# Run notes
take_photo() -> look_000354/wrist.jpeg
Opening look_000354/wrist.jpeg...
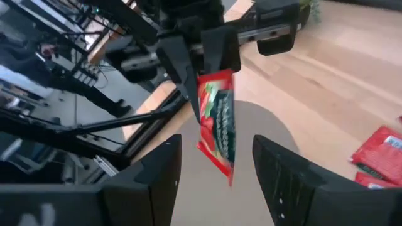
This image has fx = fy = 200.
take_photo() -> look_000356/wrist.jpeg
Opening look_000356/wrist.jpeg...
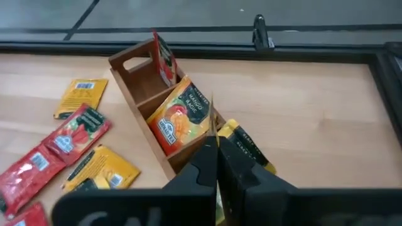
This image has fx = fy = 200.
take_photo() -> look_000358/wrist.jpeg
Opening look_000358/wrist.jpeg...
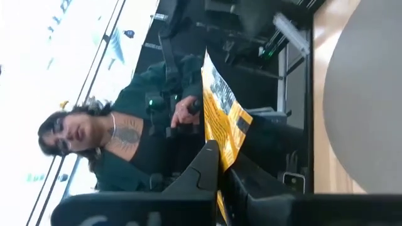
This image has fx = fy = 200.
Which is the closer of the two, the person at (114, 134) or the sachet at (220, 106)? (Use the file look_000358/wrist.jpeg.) The sachet.
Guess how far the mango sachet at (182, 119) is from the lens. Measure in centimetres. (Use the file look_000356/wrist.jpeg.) 21.7 cm.
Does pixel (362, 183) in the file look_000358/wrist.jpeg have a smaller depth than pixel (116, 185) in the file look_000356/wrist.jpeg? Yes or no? No.
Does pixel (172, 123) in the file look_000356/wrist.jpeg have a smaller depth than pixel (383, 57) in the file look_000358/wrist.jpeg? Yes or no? Yes.
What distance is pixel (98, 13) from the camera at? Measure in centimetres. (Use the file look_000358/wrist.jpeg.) 235.5 cm.
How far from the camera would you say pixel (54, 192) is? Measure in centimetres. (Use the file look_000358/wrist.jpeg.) 191.5 cm.
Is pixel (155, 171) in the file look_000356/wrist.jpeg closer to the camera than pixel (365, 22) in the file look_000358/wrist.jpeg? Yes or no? Yes.
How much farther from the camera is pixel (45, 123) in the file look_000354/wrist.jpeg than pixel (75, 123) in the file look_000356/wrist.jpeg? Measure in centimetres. 22.1 cm.
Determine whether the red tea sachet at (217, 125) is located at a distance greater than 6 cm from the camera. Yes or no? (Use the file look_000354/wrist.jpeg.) Yes.
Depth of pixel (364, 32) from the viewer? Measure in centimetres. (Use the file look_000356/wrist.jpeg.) 146.3 cm.
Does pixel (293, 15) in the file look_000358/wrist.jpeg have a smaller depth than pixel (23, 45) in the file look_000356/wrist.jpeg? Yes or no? No.
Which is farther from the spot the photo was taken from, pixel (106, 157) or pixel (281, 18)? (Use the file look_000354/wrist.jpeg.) Pixel (106, 157).
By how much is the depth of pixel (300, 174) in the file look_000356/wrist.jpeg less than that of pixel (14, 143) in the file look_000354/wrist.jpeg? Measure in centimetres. 197.9 cm.
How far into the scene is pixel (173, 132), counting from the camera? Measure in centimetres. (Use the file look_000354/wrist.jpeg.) 62.7 cm.
